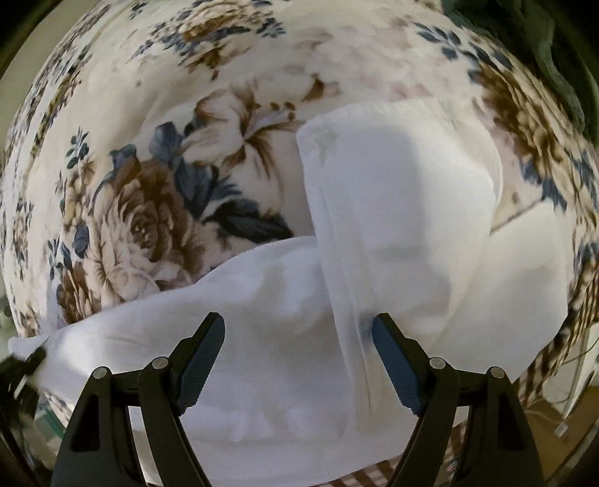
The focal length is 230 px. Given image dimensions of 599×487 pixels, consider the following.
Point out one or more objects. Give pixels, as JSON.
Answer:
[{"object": "pants", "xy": [270, 337]}]

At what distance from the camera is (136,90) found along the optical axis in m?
0.21

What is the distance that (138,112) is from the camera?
0.22 m
